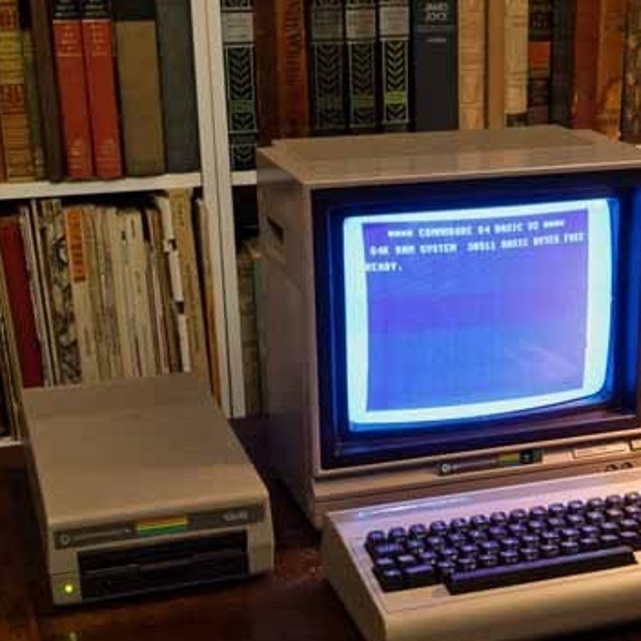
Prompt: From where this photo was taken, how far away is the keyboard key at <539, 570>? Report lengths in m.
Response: 1.88 m

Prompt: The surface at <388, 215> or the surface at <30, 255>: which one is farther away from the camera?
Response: the surface at <30, 255>

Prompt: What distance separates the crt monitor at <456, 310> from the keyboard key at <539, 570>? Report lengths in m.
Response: 0.29 m

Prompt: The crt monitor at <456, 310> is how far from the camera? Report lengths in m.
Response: 2.03 m

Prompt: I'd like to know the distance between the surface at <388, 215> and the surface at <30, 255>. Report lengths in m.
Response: 0.62 m

